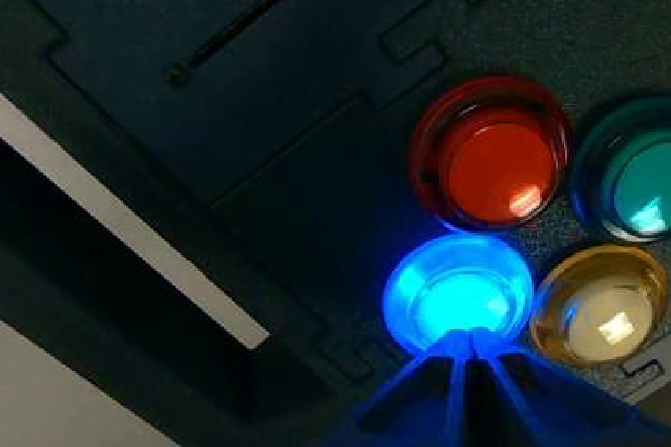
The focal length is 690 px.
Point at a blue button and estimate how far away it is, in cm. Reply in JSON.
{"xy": [459, 293], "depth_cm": 13.9}
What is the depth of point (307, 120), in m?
0.125
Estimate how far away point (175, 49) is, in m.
0.115
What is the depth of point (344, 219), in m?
0.136
